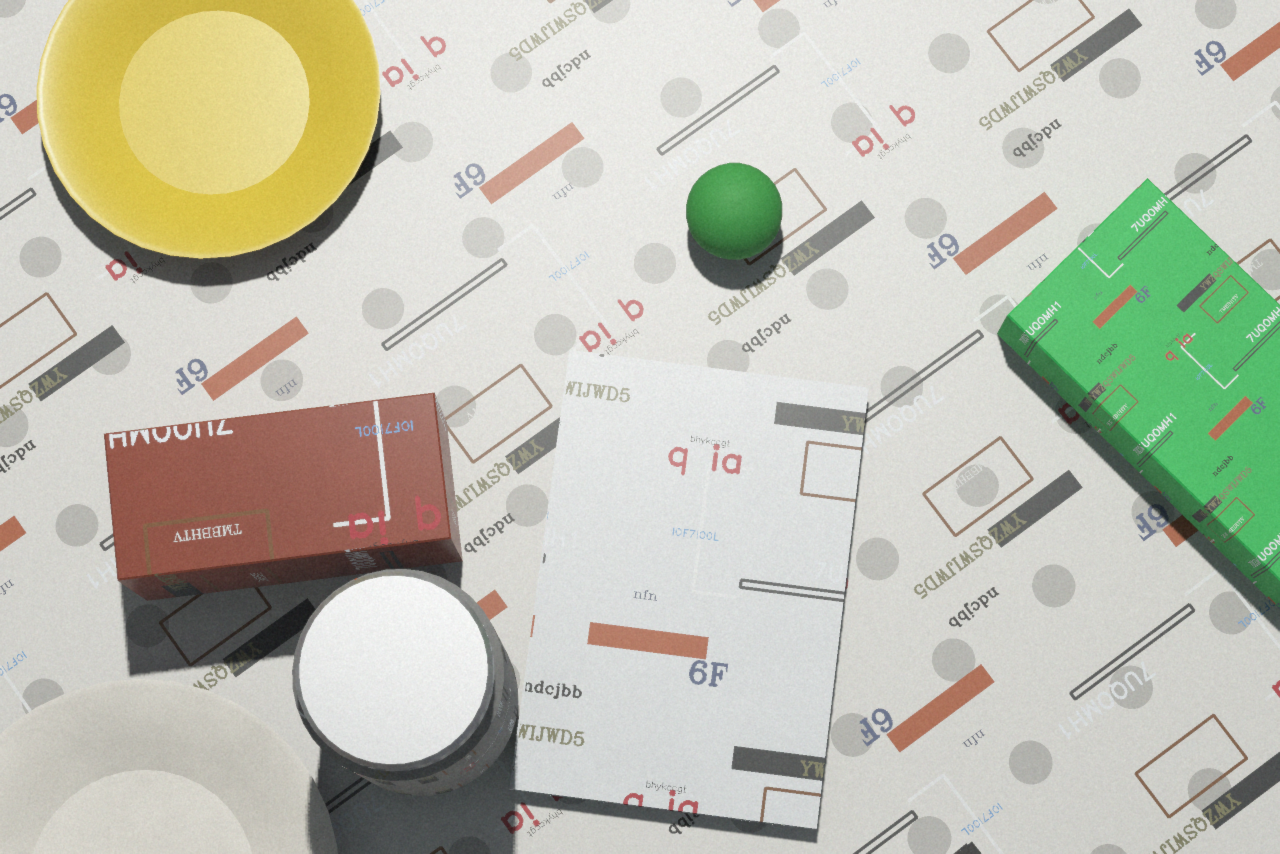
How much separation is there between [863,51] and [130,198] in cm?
33.6

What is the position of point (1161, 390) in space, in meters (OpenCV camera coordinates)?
(0.224, -0.016, 1.229)

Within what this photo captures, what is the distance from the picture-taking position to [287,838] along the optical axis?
122.4 centimetres

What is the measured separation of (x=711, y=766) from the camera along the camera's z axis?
1229 mm

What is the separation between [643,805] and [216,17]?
1.326 feet

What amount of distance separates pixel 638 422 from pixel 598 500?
39 millimetres

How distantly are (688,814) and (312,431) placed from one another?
0.232 m

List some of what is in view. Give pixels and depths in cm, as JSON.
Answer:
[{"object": "plate", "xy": [207, 116], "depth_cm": 129.0}, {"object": "book", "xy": [690, 590], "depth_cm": 124.2}]

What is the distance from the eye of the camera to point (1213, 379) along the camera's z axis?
1.230 metres

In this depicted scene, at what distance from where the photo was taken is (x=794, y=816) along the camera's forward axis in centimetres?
122.5

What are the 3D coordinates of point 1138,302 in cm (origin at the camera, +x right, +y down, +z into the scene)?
(21.5, -5.4, 123.6)

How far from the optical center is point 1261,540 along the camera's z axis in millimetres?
1217

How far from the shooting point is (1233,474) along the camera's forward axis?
122.2 centimetres

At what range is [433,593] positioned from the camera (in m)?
1.113

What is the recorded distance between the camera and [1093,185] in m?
1.285
